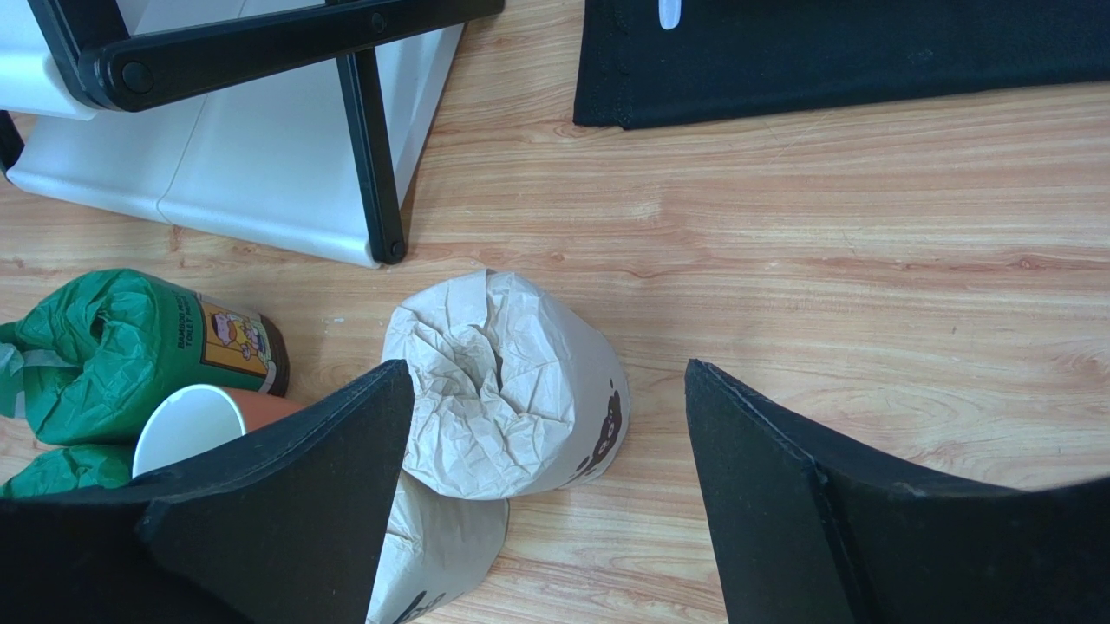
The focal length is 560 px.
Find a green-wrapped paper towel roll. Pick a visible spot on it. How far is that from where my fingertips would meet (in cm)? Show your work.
Where the fingertips would meet: at (545, 374), depth ≈ 14.9 cm
Green-wrapped paper towel roll: at (125, 339), depth ≈ 32.5 cm
Ahead = object depth − fingertip depth = 32.5 − 14.9 = 17.6 cm
Right of the fingertips ≈ -24.7 cm
Down from the fingertips ≈ 0.0 cm
Distance = √(ahead² + right² + down²) = √(17.6² + (-24.7)² + 0.0²) = 30.3 cm
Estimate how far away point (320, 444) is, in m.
0.09
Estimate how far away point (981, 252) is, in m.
0.30
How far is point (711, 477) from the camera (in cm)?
12.2
